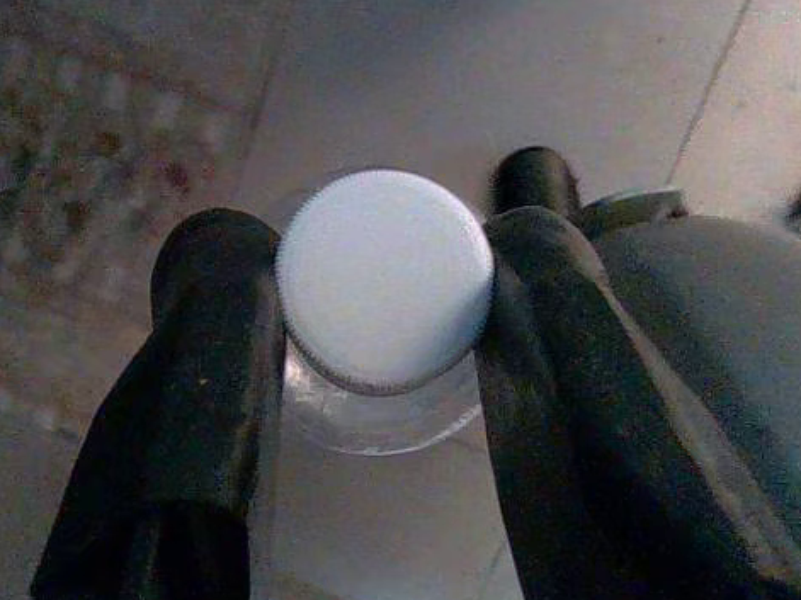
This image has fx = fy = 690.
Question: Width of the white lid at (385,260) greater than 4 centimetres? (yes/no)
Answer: No.

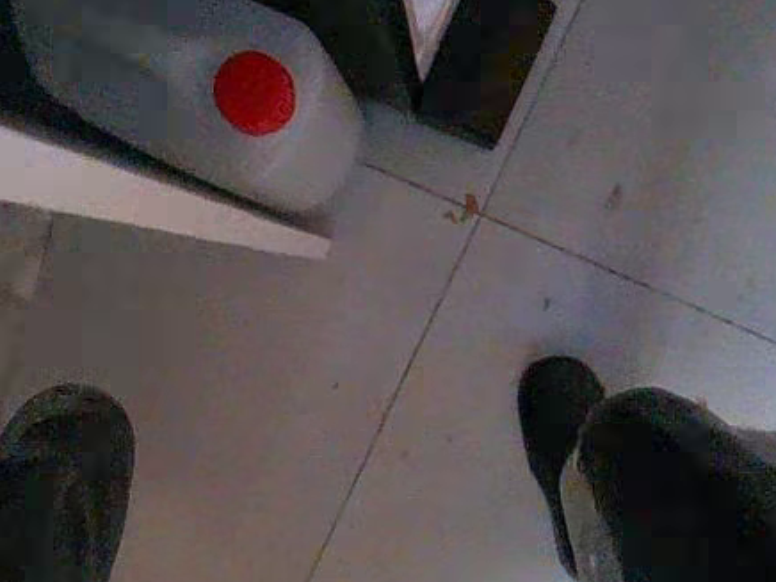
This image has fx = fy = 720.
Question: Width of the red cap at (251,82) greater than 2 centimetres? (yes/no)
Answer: Yes.

